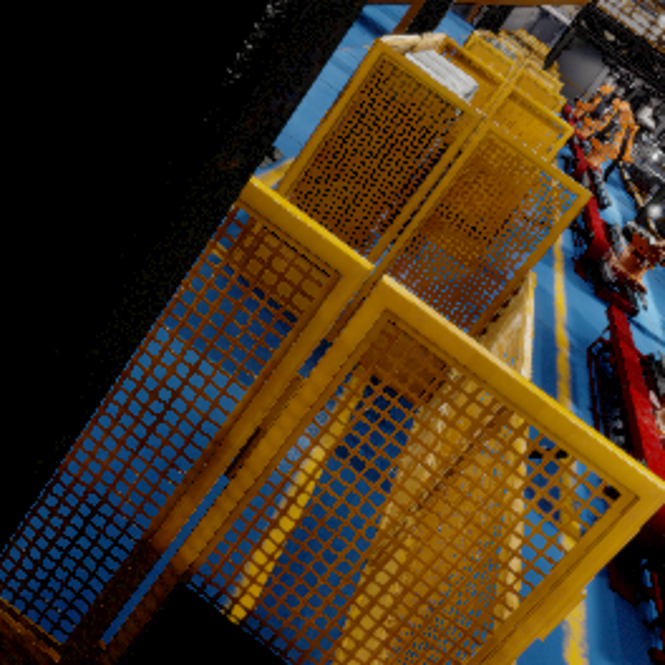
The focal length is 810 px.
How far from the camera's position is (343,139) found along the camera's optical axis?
6.23 meters

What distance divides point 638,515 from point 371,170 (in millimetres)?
4343

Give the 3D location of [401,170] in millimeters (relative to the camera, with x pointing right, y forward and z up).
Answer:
(569, 6201, 1312)

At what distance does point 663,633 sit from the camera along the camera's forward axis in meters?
6.18

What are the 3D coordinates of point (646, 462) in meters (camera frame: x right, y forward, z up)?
(2.73, 7.04, -1.05)

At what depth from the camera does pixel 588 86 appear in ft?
160

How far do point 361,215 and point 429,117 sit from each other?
0.95m

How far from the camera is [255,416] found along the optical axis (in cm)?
245

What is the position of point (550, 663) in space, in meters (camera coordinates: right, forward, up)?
(1.38, 5.33, -1.95)

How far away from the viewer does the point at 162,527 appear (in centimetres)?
268

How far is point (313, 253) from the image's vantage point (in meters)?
2.22

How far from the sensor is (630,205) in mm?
25457

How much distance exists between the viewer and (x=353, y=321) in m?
2.26

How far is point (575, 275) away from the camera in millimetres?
13449
